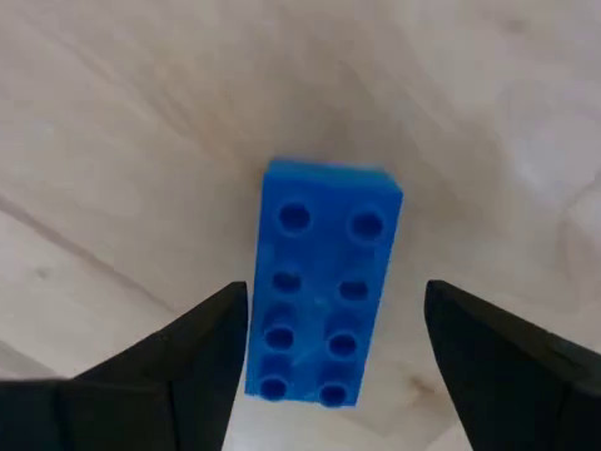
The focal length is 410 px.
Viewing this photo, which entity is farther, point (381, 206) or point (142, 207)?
point (142, 207)

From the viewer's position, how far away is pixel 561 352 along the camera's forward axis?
0.066 m

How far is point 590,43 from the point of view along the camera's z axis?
0.099m

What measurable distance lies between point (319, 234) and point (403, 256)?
0.124 feet

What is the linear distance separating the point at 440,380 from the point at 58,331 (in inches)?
5.14

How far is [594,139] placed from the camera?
0.353 ft

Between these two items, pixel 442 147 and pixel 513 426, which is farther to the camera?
pixel 442 147

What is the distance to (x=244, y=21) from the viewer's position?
0.323 ft

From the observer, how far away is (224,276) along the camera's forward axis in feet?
0.410

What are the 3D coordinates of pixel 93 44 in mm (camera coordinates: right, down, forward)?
(-52, -45, 101)

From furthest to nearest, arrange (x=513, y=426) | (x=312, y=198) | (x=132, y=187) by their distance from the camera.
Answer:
(x=132, y=187) > (x=312, y=198) > (x=513, y=426)

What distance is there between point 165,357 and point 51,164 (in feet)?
0.256

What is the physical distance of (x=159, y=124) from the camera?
0.108 metres

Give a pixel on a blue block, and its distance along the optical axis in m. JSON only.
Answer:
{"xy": [326, 302], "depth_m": 0.102}

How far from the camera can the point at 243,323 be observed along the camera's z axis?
9.9 centimetres

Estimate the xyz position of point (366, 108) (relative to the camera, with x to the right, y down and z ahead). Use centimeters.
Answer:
(1.7, -3.0, 10.6)

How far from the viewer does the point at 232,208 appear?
117 mm

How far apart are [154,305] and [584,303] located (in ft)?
0.445
